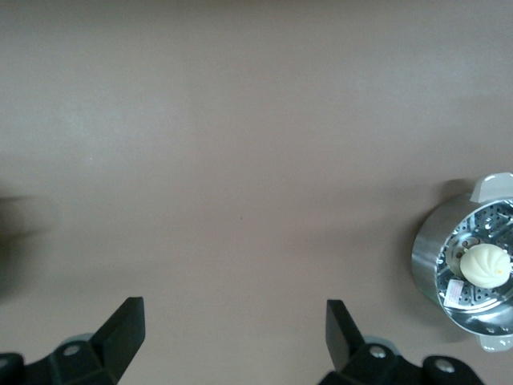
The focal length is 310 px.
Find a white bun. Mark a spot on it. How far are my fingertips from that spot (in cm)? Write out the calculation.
Where the fingertips would meet: pixel (238, 306), depth ~ 16.4 cm
White bun: pixel (484, 264), depth ~ 54.1 cm
Ahead = object depth - fingertip depth = 54.1 - 16.4 = 37.7 cm
Right of the fingertips ~ 40.9 cm
Down from the fingertips ~ 6.4 cm
Straight-line distance = sqrt(ahead**2 + right**2 + down**2) = sqrt(37.7**2 + 40.9**2 + 6.4**2) = 56.0 cm
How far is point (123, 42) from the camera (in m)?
0.497
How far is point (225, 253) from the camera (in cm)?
55.9
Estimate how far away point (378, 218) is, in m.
0.561
